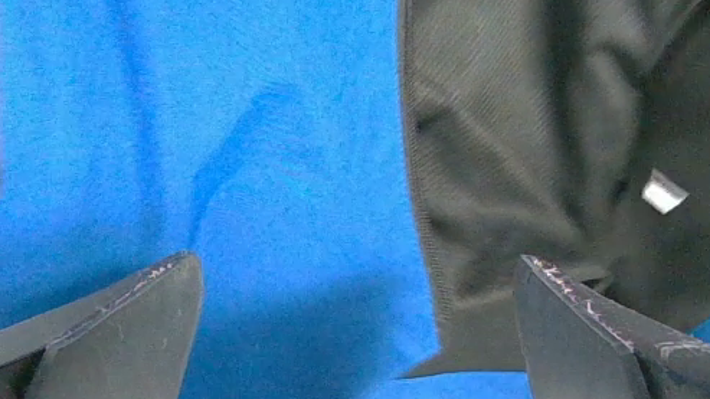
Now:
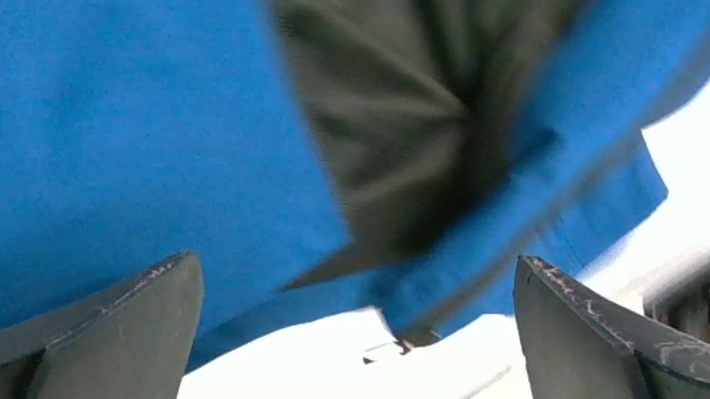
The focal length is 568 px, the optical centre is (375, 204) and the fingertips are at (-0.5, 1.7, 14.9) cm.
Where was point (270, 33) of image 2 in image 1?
[397, 125]
